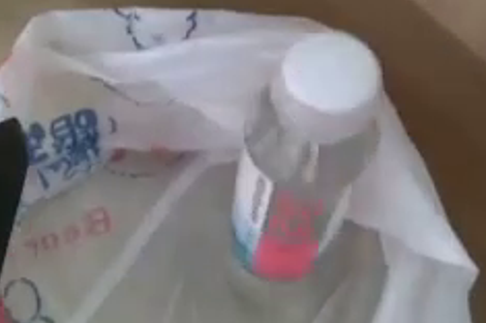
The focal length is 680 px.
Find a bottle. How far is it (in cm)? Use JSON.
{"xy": [311, 131], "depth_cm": 28.2}
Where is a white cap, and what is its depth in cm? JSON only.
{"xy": [329, 79], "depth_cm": 27.3}
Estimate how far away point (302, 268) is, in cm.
38.0
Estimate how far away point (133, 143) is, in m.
0.415
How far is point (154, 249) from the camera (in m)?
0.409
